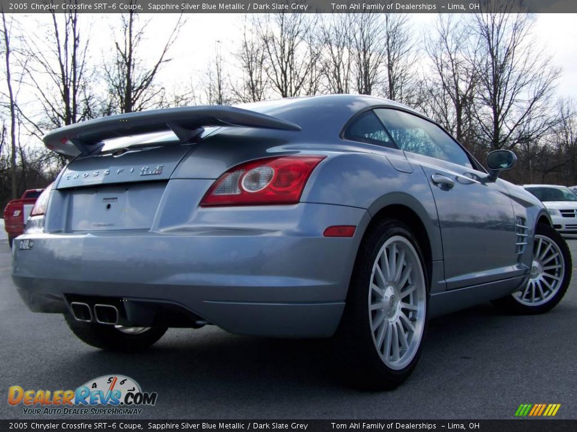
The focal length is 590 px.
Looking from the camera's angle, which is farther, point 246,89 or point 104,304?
point 246,89

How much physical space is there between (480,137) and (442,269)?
28151mm

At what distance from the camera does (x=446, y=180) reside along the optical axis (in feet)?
11.3

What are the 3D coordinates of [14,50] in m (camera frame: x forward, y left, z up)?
(19.33, 8.97, 5.45)

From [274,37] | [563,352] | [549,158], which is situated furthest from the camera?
[549,158]

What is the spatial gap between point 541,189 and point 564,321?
46.9 feet

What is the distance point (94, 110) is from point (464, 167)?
17011 millimetres

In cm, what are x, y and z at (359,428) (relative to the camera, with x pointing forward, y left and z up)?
(227, -27, -82)

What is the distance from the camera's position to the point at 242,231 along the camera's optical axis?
2375mm

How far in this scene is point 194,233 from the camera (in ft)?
7.94

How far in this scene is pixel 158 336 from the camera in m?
3.75

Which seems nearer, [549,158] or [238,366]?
[238,366]

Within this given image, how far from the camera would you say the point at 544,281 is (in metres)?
4.78

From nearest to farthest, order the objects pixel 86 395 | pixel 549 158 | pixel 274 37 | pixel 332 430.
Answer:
1. pixel 332 430
2. pixel 86 395
3. pixel 274 37
4. pixel 549 158

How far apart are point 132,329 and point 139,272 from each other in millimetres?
1262

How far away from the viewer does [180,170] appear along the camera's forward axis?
2.59 metres

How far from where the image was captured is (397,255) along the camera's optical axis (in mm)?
2990

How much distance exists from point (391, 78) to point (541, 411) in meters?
29.0

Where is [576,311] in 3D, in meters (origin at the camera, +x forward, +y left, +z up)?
(4.75, -2.31, -0.77)

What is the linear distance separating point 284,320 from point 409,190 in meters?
1.04

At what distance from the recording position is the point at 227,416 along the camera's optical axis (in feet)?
7.97

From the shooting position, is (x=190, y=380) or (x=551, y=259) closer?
(x=190, y=380)

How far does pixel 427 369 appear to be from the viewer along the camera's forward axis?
10.2ft
